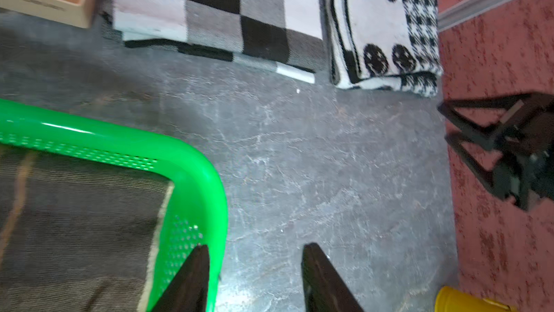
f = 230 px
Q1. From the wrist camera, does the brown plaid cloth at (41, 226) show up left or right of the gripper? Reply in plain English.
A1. Relative to the gripper, the brown plaid cloth at (41, 226) is on the left.

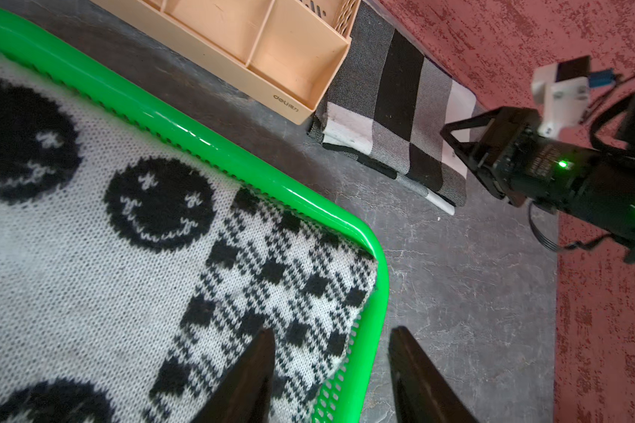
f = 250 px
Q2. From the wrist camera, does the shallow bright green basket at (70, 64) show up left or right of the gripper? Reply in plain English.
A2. Relative to the gripper, the shallow bright green basket at (70, 64) is on the left.

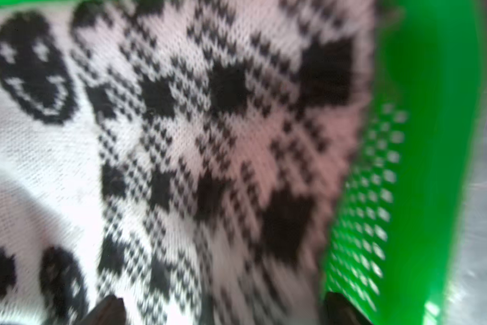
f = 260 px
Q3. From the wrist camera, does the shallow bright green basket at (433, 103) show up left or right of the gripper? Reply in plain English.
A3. Relative to the gripper, the shallow bright green basket at (433, 103) is on the right.

